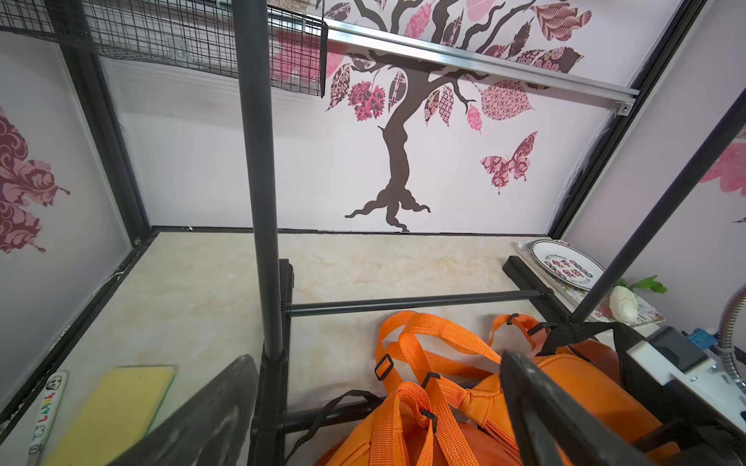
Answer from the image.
How far ahead along the tool axis is the yellow sponge at x=117, y=403 from the TCP?
11.6 centimetres
In the wrist-mounted camera's frame, is an up or a down shift needed to point at the yellow sponge at x=117, y=403?
down
how much left or right till im lined up with the yellow sponge at x=117, y=403
left 29.4 centimetres
